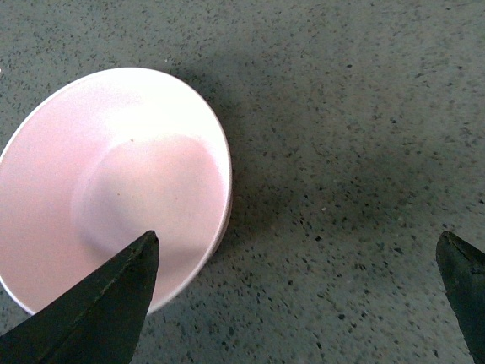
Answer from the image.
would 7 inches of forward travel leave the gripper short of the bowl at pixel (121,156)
no

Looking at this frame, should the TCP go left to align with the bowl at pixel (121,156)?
yes

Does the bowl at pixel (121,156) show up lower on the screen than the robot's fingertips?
no

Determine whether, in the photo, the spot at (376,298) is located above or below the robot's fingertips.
below

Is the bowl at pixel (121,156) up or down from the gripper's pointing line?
down

